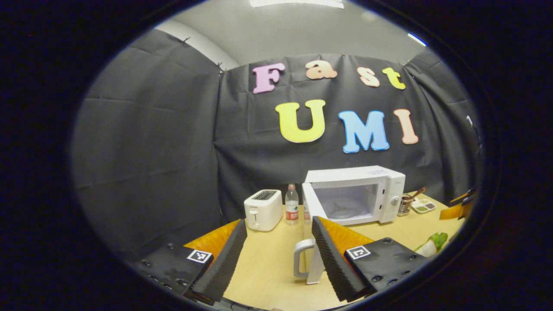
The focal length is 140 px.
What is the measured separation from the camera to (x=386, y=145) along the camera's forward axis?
0.74m

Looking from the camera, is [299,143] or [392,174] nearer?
[392,174]

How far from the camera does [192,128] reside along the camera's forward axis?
80.2 cm

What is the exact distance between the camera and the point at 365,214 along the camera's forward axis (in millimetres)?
502

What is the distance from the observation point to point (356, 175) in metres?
0.52

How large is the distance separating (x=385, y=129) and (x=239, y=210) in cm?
135.0

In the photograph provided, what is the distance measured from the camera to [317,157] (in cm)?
88.0

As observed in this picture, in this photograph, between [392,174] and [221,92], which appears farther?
[221,92]

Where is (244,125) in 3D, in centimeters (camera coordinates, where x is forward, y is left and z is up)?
(100.1, 24.5, 27.7)

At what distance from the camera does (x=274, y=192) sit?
2.335ft

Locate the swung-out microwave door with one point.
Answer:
(312, 242)

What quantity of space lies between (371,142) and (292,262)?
909 mm

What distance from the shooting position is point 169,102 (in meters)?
0.60

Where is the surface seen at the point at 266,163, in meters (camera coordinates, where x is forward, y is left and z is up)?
(0.954, 0.072, -0.042)

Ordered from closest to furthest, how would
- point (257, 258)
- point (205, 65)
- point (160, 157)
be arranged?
1. point (257, 258)
2. point (160, 157)
3. point (205, 65)

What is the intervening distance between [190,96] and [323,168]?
1108 millimetres

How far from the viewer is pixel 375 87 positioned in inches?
30.03

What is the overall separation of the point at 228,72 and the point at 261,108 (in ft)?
2.23
